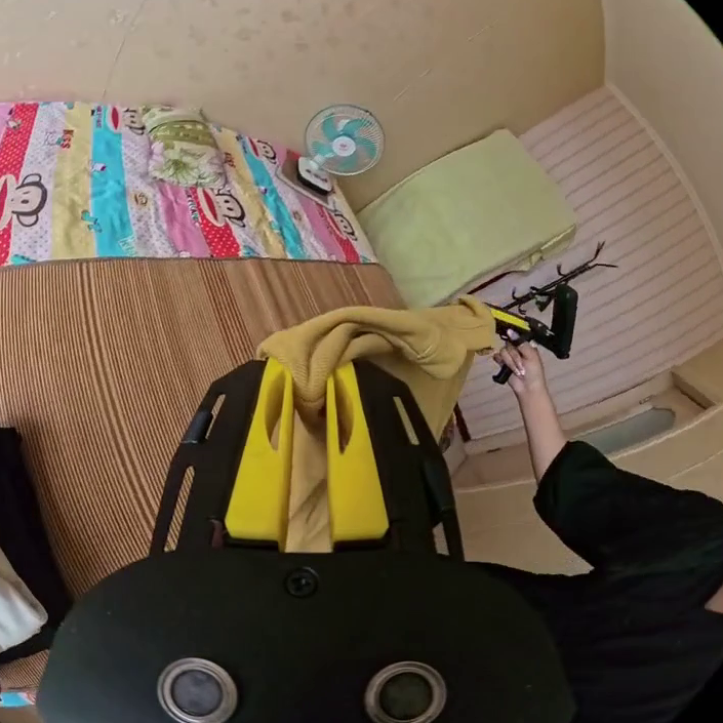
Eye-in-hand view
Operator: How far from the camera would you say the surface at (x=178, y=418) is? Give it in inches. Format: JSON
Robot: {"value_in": 17.4}
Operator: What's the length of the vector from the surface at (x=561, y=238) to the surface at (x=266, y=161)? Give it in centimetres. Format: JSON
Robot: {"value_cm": 192.2}
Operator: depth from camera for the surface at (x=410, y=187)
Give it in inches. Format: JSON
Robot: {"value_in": 72.8}
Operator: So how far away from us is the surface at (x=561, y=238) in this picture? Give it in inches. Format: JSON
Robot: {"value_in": 65.6}
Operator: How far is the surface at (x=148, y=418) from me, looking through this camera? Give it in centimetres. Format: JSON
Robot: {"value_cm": 39.9}
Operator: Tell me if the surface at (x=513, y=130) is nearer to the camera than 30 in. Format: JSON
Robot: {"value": false}
